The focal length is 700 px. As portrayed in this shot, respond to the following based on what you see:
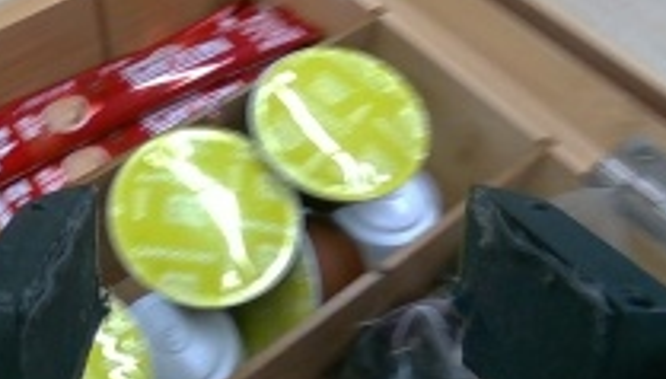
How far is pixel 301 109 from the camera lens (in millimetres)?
206

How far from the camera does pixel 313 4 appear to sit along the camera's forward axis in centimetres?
25.8

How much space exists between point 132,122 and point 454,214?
0.107m

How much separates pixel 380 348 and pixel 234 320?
44 millimetres

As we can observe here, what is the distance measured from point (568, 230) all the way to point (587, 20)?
30.6 cm

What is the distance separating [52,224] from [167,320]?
4.78 inches

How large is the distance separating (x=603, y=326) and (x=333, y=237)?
0.457ft

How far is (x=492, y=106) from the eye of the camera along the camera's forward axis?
22.0 cm

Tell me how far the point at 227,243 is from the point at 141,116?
6.6 centimetres

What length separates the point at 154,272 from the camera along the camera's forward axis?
17.6cm

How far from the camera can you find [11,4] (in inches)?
8.49

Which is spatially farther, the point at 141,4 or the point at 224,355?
the point at 141,4

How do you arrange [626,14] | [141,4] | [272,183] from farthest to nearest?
1. [626,14]
2. [141,4]
3. [272,183]

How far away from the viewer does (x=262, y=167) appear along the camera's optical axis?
19.9 cm

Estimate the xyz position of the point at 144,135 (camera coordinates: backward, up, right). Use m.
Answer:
(-0.223, 0.018, -0.062)

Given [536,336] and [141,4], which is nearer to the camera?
[536,336]

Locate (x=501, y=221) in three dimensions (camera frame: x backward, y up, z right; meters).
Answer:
(-0.093, -0.004, 0.021)

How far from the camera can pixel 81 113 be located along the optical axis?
21.5cm

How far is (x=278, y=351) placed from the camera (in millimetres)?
165

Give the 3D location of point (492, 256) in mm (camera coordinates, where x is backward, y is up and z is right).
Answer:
(-94, -9, 20)

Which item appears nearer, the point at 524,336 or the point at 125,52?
the point at 524,336

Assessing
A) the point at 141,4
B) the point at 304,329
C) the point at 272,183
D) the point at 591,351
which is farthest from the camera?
the point at 141,4

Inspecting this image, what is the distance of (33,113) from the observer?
21.4cm
